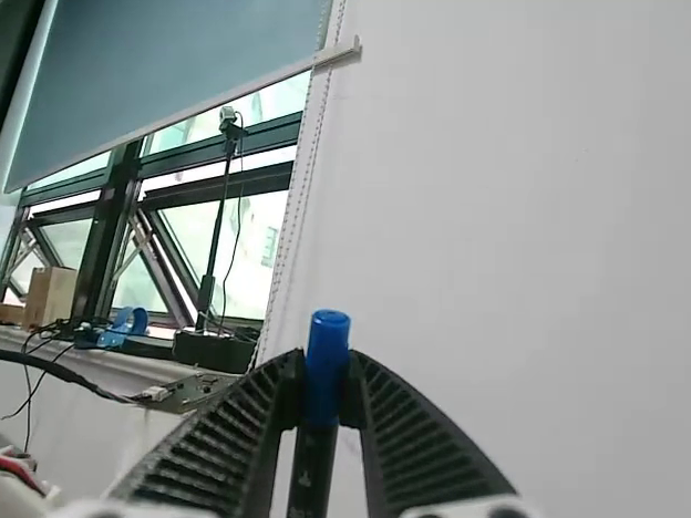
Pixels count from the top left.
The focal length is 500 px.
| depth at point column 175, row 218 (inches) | 53.9 |
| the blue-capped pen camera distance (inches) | 4.9 |
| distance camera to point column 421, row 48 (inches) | 27.5 |
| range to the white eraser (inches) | Not visible. |
